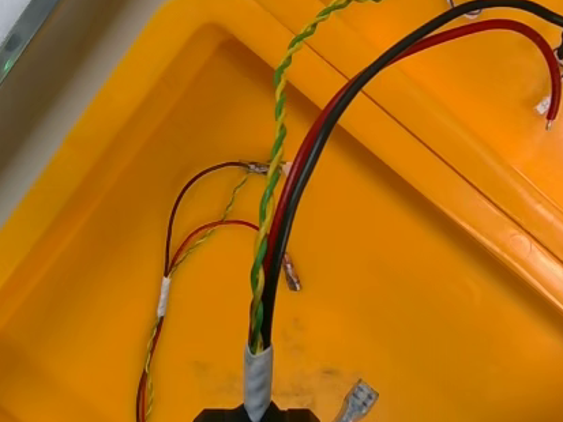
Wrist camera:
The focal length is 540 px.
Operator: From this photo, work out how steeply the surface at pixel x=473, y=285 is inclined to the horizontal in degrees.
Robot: 6
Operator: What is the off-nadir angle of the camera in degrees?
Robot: 21
